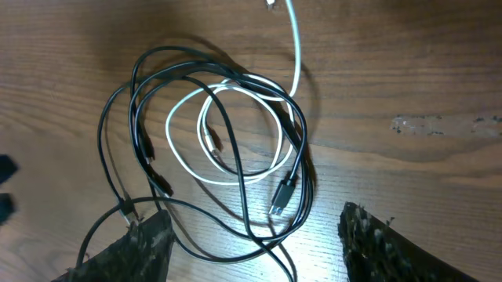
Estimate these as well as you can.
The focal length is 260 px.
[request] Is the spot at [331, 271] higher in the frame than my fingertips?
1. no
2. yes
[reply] 1.
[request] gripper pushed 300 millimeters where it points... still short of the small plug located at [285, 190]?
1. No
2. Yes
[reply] 1.
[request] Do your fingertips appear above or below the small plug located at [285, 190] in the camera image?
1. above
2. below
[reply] 2.
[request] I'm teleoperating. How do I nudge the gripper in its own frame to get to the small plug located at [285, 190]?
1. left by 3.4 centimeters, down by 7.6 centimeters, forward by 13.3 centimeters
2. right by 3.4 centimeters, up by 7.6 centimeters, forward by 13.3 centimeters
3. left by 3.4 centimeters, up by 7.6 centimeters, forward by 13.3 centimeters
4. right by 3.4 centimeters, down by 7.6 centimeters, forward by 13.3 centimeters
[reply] 4.
